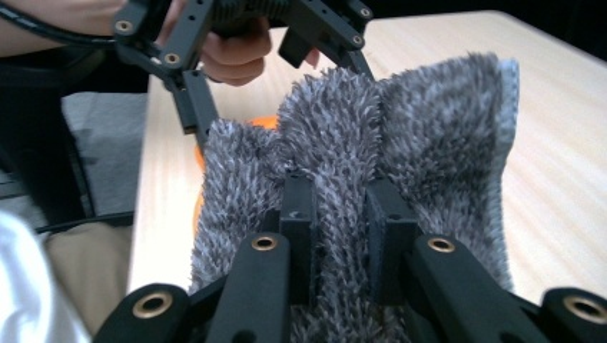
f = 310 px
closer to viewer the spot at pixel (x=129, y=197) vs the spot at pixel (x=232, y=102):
The spot at pixel (x=232, y=102)
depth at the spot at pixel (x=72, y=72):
301 millimeters
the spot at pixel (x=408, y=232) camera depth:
73 millimeters
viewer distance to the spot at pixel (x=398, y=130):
90 millimeters
